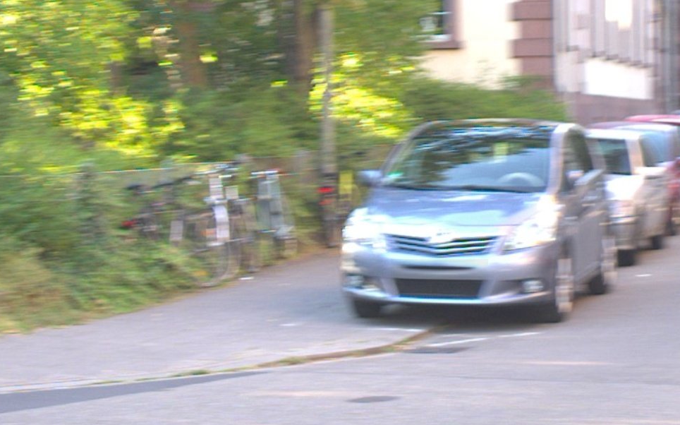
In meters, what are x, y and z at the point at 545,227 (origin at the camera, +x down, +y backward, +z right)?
(0.12, -19.25, 1.64)

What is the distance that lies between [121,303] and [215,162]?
4.92 m

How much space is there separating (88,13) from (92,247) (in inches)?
166

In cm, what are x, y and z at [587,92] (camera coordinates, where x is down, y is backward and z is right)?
(-239, -4844, 499)

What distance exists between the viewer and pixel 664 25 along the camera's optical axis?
70805 millimetres

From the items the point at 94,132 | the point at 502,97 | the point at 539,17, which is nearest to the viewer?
the point at 94,132

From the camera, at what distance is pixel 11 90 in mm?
23214

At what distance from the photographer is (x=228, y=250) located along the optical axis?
2330 cm

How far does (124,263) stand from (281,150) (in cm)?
638

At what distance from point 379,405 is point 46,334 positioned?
4.58 metres

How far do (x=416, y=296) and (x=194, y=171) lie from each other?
4.46 metres

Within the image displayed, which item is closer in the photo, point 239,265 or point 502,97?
point 239,265

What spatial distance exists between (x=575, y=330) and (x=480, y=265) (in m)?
1.11

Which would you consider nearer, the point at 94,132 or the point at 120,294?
the point at 120,294

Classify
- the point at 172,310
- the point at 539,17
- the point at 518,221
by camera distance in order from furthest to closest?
the point at 539,17, the point at 172,310, the point at 518,221

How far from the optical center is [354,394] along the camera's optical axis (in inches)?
581

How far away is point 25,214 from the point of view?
62.9 ft

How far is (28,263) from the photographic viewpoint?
1894cm

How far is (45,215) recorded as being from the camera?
64.1ft

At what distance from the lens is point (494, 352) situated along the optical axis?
59.7ft

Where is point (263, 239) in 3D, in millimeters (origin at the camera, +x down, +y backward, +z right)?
(271, -24152, -764)

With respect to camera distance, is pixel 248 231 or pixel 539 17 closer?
pixel 248 231

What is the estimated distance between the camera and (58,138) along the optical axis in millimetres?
22866
